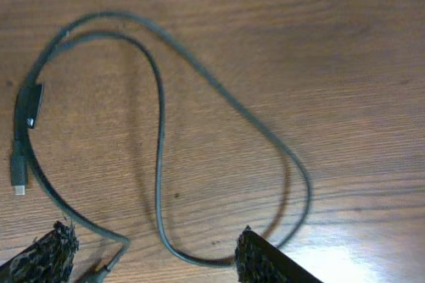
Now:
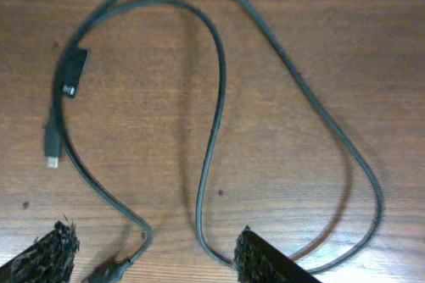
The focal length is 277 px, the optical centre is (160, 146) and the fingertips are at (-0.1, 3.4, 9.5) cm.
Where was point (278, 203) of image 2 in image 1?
[230, 198]
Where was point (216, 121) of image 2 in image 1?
[161, 132]
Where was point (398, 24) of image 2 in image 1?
[297, 35]
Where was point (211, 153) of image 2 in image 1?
[161, 161]
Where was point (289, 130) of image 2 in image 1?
[227, 131]
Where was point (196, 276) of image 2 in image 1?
[167, 279]
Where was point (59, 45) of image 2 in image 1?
[13, 83]
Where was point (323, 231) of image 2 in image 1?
[274, 217]
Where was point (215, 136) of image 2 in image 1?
[161, 146]
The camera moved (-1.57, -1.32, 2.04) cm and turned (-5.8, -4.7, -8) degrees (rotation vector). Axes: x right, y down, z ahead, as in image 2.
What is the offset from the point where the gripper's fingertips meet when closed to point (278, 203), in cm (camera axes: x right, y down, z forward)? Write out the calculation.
Same point in image 1: (230, 198)
Lens distortion: small
With the camera's turn undone = (230, 198) rotated by (5.8, 4.7, 8) degrees = (247, 181)
Shift in x = 247 − 278 = -31 px
Pixels from centre = 247 − 160 = 87 px
Depth = (focal length × move right − pixels from centre × move ahead) ÷ shift = (277 × (-1.57) − 87 × 2.04) ÷ (-31) = (-434.89 − 177.48) ÷ (-31) = -612.37 ÷ (-31) = 19.8 cm
Right of the camera = (x − centre x) × depth ÷ focal length = (278 − 160) × 19.8 ÷ 277 = 8.4 cm
Down from the camera = (y − centre y) × depth ÷ focal length = (203 − 146) × 19.8 ÷ 277 = 4.1 cm
From the fingertips = (right, down, depth) − fingertips = (8.4, 4.1, 19.8) − (-0.1, 3.4, 9.5) = (8.5, 0.7, 10.3) cm
Between the fingers? no
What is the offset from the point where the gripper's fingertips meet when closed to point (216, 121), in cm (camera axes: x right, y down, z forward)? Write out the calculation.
Same point in image 1: (161, 132)
Lens distortion: small
With the camera's turn undone = (161, 132) rotated by (5.8, 4.7, 8) degrees = (188, 105)
Shift in x = 188 − 216 = -28 px
Pixels from centre = 188 − 160 = 28 px
Depth = (focal length × move right − pixels from centre × move ahead) ÷ shift = (277 × (-1.57) − 28 × 2.04) ÷ (-28) = (-434.89 − 57.12) ÷ (-28) = -492.01 ÷ (-28) = 17.6 cm
Right of the camera = (x − centre x) × depth ÷ focal length = (216 − 160) × 17.6 ÷ 277 = 3.6 cm
Down from the camera = (y − centre y) × depth ÷ focal length = (121 − 146) × 17.6 ÷ 277 = -1.6 cm
From the fingertips = (right, down, depth) − fingertips = (3.6, -1.6, 17.6) − (-0.1, 3.4, 9.5) = (3.7, -5.0, 8.1) cm
Between the fingers? no
